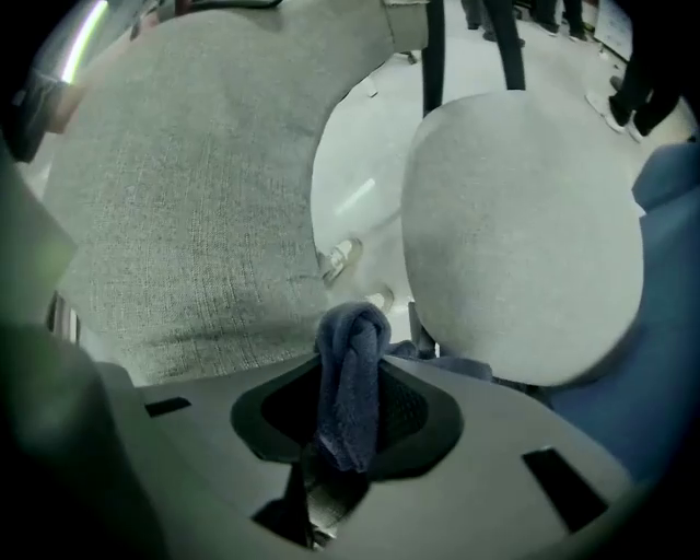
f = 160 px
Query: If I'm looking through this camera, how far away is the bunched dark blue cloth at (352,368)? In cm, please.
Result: 7.7 cm
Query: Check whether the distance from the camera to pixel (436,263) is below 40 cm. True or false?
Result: true
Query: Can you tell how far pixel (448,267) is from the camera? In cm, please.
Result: 17.0 cm
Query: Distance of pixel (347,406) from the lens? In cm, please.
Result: 7.1 cm
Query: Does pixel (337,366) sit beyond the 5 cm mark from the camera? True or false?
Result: true
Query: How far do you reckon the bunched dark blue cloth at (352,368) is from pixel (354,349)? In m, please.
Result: 0.010 m
